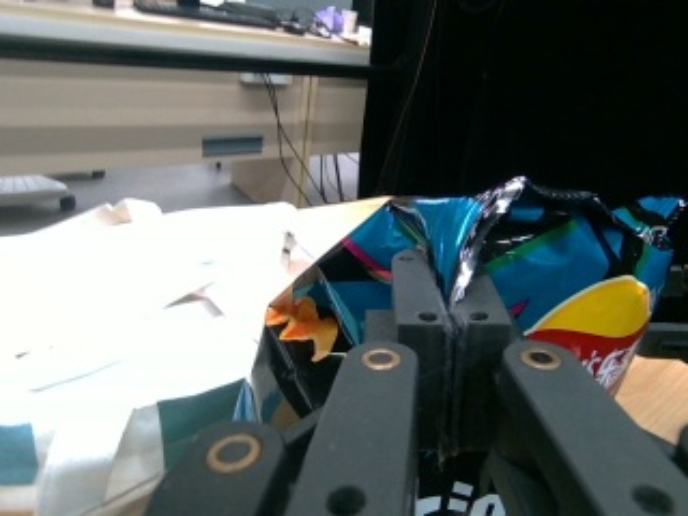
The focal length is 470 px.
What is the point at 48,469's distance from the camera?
191 millimetres

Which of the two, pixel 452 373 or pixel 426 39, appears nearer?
pixel 452 373

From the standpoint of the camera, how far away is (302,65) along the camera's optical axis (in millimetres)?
1242

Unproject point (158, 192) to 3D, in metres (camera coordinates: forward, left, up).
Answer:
(2.000, 0.764, 0.271)

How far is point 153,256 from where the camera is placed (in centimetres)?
41.3

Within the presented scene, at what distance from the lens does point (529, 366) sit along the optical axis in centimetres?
6.8

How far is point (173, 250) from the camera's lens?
41.7 centimetres

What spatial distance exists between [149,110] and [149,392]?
1221 millimetres

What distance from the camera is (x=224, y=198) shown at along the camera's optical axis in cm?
203.7

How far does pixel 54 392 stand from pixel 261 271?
0.178 m

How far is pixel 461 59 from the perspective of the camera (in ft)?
4.818

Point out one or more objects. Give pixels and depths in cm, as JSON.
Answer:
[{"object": "white tote bag", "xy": [89, 323], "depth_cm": 37.6}, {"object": "chip bag", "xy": [562, 291], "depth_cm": 12.3}]

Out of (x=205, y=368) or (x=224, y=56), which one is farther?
(x=224, y=56)

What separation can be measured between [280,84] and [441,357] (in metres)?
1.593

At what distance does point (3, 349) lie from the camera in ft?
1.134

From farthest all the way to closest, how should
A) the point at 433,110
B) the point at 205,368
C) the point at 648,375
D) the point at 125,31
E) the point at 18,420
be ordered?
the point at 433,110 > the point at 125,31 > the point at 648,375 > the point at 205,368 > the point at 18,420

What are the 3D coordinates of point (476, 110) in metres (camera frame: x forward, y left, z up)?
(1.519, -0.442, 0.490)

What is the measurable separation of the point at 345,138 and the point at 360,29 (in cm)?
61.1
